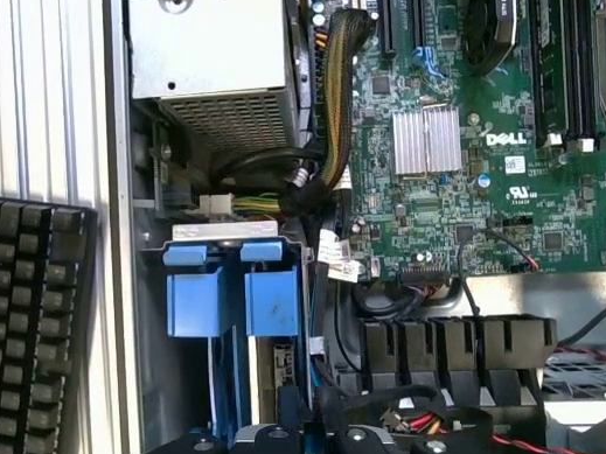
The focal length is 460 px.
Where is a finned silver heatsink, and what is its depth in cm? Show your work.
Location: (427, 132)
Endpoints: (394, 143), (459, 139)
Size in the image = √((459 - 394)² + (143 - 139)²) = 65 px
Actual size ≈ 4.3 cm
Depth = focal length × actual size / size in the image = 460 × 4.3 / 65 = 30.4 cm
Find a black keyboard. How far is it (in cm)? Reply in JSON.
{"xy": [1, 313], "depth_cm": 33.6}
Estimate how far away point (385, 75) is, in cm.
32.1
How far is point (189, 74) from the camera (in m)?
0.184
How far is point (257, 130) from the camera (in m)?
0.236
